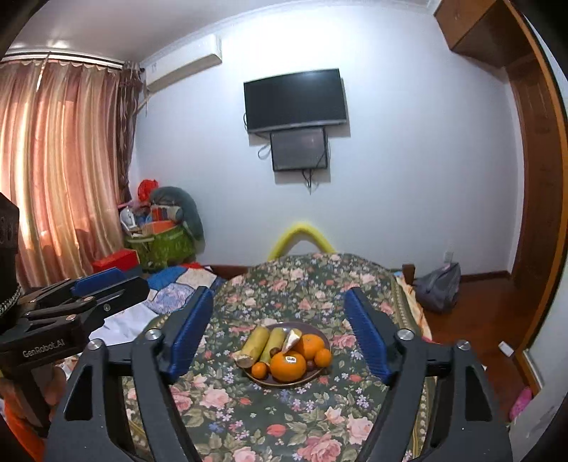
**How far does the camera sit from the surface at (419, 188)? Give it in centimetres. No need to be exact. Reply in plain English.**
From where the picture was taken, the surface at (419, 188) is about 135 centimetres away.

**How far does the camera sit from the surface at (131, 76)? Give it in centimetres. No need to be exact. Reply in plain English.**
From where the picture was taken, the surface at (131, 76) is about 144 centimetres away.

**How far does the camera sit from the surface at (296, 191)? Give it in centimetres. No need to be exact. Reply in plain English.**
From where the picture was taken, the surface at (296, 191) is about 161 centimetres away.

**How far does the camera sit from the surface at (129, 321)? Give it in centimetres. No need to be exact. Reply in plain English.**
From where the picture was taken, the surface at (129, 321) is about 70 centimetres away.

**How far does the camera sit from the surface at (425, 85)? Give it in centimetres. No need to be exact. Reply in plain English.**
From where the picture was taken, the surface at (425, 85) is about 108 centimetres away.

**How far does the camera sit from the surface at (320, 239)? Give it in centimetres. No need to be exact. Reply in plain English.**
From where the picture was taken, the surface at (320, 239) is about 164 centimetres away.

